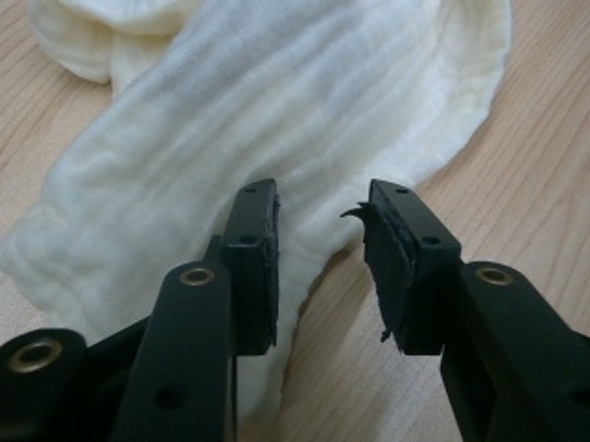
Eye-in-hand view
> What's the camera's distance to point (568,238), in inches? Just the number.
4.8
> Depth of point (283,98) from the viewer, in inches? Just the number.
3.8
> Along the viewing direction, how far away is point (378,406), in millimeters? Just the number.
100
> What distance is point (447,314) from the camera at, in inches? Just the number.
2.9
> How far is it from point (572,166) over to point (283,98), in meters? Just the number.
0.103
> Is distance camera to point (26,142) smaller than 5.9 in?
Yep.
